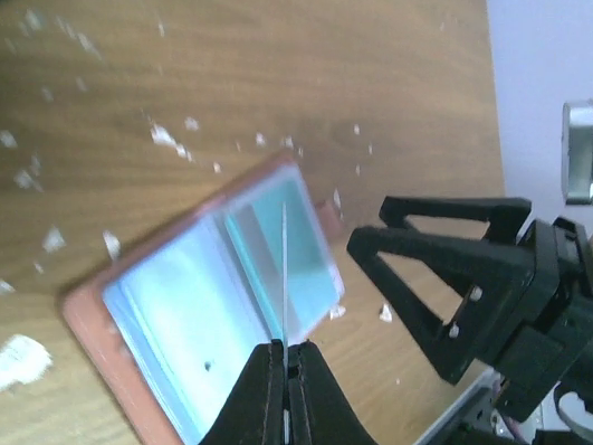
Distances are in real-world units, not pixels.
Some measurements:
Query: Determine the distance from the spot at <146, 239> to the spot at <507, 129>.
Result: About 58.2 cm
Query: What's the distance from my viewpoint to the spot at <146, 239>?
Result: About 20.3 cm
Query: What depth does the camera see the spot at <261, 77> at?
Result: About 26.4 cm
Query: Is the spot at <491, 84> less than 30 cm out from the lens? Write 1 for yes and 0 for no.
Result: 0
